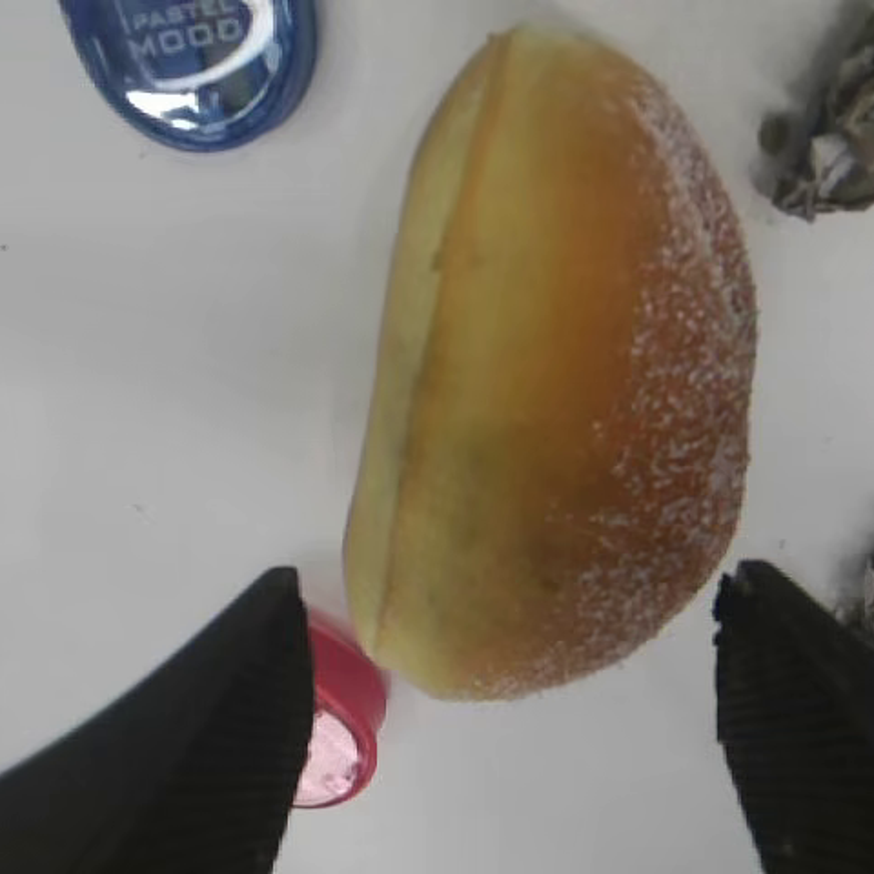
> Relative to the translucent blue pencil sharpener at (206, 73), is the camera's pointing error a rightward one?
Yes.
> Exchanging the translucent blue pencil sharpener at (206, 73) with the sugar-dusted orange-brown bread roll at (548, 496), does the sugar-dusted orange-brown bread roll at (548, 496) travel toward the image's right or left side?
Left.
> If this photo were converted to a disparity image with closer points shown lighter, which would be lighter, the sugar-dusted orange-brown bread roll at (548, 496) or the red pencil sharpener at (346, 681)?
The sugar-dusted orange-brown bread roll.
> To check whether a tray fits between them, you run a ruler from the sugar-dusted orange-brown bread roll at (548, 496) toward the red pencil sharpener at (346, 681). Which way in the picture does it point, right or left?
Left.
